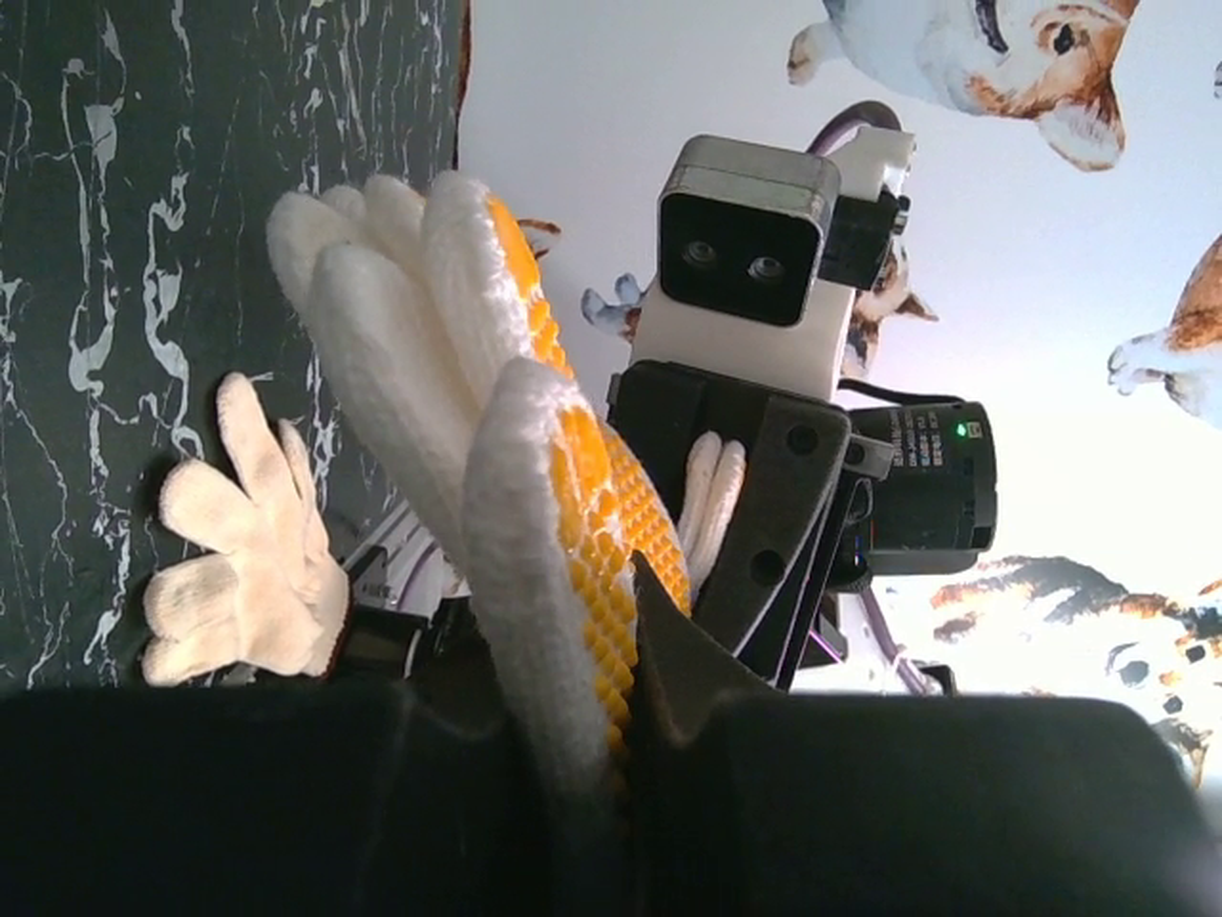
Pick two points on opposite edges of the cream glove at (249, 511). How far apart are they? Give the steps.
True span ~ 13.9 cm
Opposite edges: (245, 662), (253, 385)
Span in pixels = sqrt((253 - 245)**2 + (662 - 385)**2) = 277 px
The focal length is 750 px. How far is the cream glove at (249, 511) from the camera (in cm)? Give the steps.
Depth = focal length * true span / span in pixels = 750 * 13.9 / 277 = 37.6 cm
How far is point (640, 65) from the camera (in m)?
0.668
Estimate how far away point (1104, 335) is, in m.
0.691
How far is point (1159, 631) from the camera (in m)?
0.765
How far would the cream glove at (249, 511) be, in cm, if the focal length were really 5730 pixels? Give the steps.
Depth = focal length * true span / span in pixels = 5730 * 13.9 / 277 = 287.5 cm
